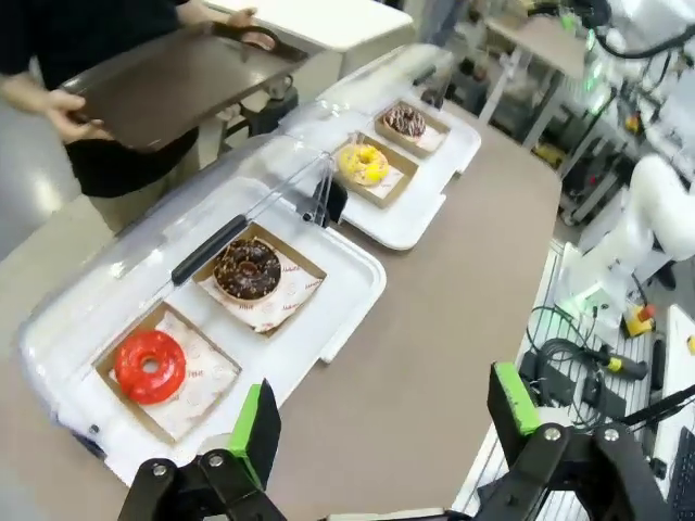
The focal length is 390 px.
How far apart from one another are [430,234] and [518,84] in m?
2.161

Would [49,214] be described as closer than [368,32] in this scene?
No

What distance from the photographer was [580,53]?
2088 millimetres

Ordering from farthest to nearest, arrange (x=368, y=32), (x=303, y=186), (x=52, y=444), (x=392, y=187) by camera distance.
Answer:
(x=368, y=32) > (x=392, y=187) > (x=303, y=186) > (x=52, y=444)

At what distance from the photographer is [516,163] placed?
0.891 metres

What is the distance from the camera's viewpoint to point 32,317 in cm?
28.4

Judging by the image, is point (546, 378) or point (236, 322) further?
point (546, 378)

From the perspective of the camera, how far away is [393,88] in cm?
57.0

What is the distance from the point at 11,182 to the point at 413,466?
2.248 m

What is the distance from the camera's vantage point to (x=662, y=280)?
7.846 feet

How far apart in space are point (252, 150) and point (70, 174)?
1795mm

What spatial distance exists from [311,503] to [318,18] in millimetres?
1355

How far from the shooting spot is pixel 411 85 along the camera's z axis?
0.587 metres

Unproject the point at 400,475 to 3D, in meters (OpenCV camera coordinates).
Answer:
(0.068, 0.268, 0.450)

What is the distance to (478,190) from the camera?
0.786m

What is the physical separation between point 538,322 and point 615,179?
1.853m

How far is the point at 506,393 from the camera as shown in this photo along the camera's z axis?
11.2 cm

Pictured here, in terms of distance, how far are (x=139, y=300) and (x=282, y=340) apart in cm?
23.1

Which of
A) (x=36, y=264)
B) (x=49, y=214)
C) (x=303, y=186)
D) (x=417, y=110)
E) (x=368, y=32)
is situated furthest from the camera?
(x=49, y=214)

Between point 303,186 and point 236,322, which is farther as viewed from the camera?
point 303,186

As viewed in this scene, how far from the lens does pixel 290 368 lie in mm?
486

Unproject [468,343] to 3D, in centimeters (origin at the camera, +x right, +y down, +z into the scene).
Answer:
(18.8, 11.9, 58.1)

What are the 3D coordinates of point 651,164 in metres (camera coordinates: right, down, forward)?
(0.692, -0.232, 0.684)
